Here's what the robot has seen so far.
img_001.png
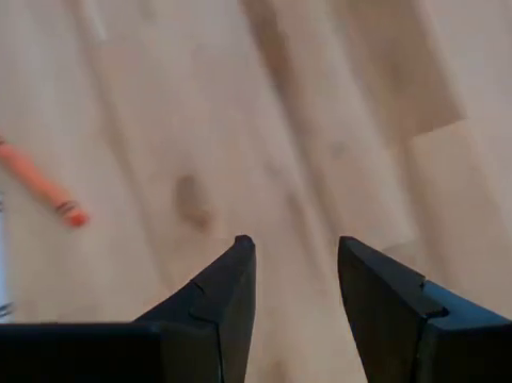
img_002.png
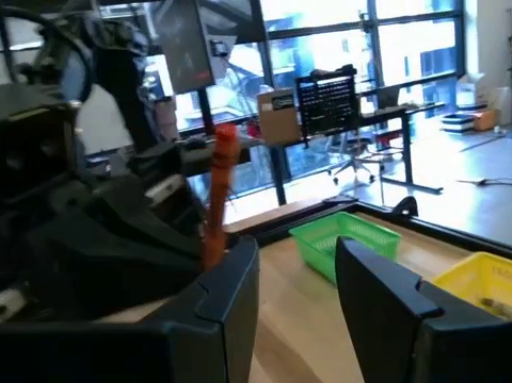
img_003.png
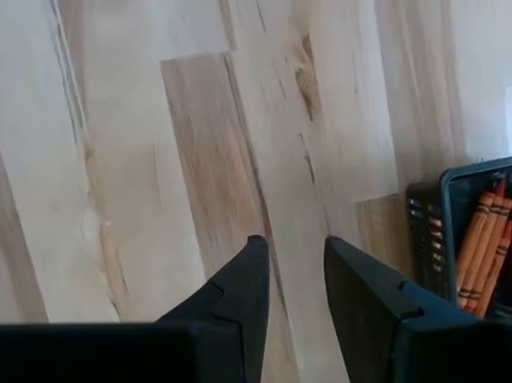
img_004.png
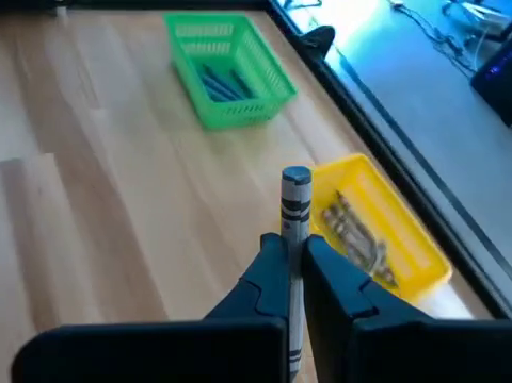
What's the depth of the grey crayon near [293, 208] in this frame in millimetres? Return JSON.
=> {"answer_mm": 97}
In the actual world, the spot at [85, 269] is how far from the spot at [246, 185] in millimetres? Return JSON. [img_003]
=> {"answer_mm": 102}
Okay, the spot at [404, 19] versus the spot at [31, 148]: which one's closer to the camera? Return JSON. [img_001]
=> {"answer": "spot at [404, 19]"}
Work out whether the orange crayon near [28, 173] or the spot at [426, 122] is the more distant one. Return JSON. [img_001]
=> {"answer": "orange crayon near [28, 173]"}
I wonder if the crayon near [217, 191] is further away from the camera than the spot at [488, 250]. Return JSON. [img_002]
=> {"answer": false}
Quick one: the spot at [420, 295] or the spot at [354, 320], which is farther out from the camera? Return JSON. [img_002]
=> {"answer": "spot at [354, 320]"}
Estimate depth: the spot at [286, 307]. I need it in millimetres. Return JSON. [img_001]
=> {"answer_mm": 186}
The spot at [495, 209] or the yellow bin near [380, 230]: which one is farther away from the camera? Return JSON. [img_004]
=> {"answer": "spot at [495, 209]"}
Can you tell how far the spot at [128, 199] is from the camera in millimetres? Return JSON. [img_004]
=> {"answer_mm": 330}
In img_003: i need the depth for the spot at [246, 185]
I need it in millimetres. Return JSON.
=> {"answer_mm": 205}
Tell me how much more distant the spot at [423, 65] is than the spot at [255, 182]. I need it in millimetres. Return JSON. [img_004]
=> {"answer_mm": 2179}
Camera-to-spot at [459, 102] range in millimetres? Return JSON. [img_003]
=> {"answer_mm": 224}
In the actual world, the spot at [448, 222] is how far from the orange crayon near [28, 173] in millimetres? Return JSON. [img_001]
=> {"answer_mm": 236}
